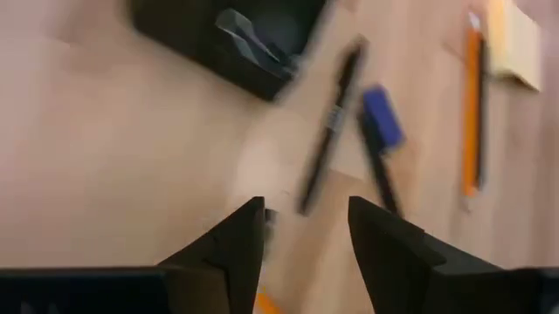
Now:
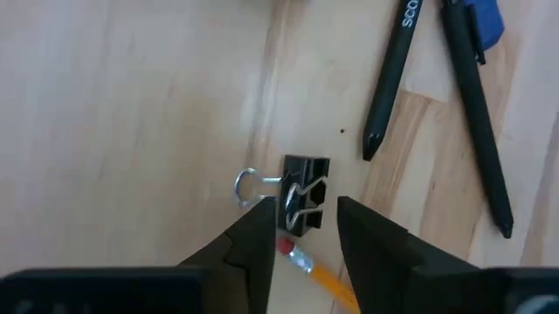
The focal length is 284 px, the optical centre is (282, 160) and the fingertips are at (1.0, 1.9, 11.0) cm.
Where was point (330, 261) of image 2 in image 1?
[271, 294]
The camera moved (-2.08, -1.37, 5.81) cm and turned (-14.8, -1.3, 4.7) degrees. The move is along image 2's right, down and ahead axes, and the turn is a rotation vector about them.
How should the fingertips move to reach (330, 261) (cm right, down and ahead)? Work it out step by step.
In image 1: (271, 294)
Lens distortion: small
With the camera's turn undone = (271, 294) rotated by (14.8, 1.3, -4.7) degrees = (285, 213)
Disparity in y = 213 - 261 = -48 px
Pixels from centre = 213 - 160 = 53 px
Depth = (focal length * move down - pixels from centre * move ahead) / disparity = (284 * (-1.37) - 53 * 5.81) / (-48) = (-389.08 - 307.93) / (-48) = -697.01 / (-48) = 14.5 cm
Right of the camera = (x - centre x) * depth / focal length = (330 - 282) * 14.5 / 284 = 2.5 cm
Down from the camera = (y - centre y) * depth / focal length = (261 - 160) * 14.5 / 284 = 5.2 cm
From the fingertips = (right, down, depth) - fingertips = (2.5, 5.2, 14.5) - (1.0, 1.9, 11.0) = (1.5, 3.3, 3.5) cm
Between the fingers? no
